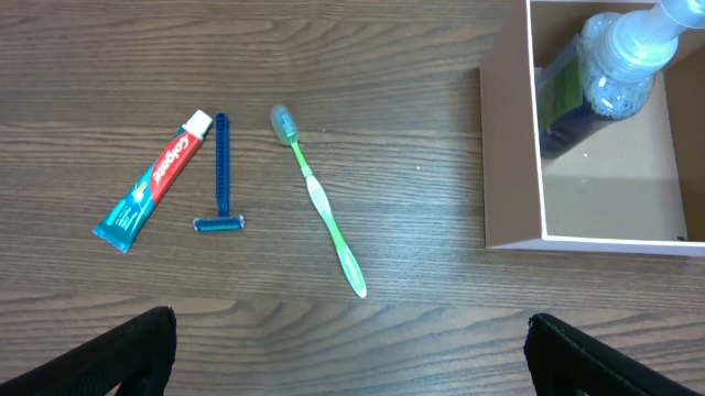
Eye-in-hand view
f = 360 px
**How far must the arm move sideways so the gripper is aligned with the box seen at (610,198)? (in centimeters) Format: JSON Positive means right.**
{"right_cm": 24.0}

**How far past the fingertips, in the pointing direction, is the box seen at (610,198)? (in centimeters) Format: JSON**
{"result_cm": 22.7}

